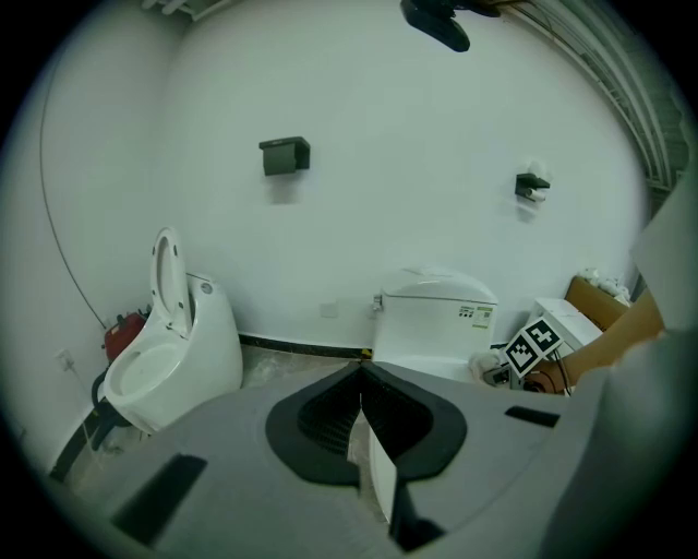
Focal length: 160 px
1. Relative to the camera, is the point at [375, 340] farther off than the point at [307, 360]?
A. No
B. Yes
A
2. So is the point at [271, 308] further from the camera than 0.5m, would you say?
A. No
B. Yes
B
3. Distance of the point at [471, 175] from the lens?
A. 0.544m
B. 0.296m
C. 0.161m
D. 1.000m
A
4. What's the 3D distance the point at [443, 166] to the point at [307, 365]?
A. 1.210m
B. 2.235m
A
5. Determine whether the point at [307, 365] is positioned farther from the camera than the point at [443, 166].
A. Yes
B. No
A
